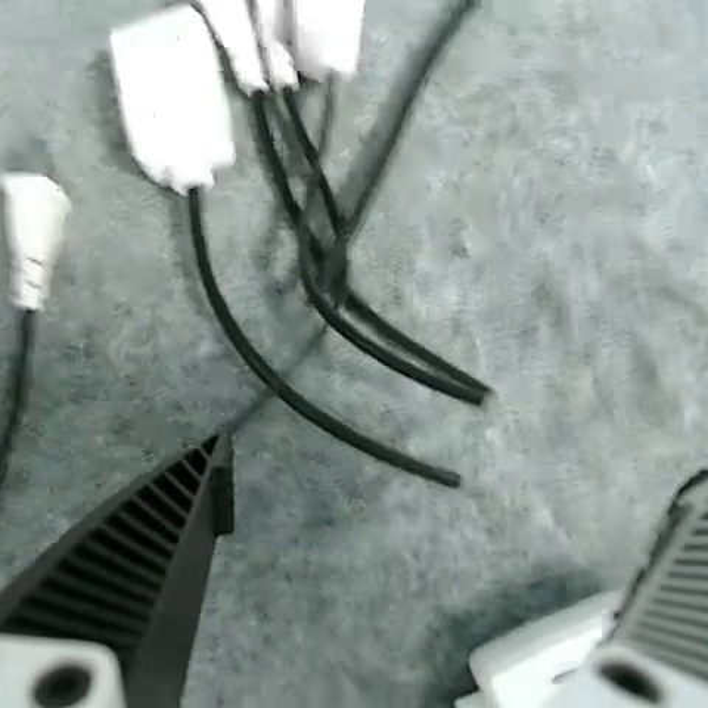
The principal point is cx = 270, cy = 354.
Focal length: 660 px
From the gripper camera's point of view, where exactly is the small white plug? Please answer with x, y, z in m using the axes x right, y down, z forward.
(-0.070, -0.034, 0.197)
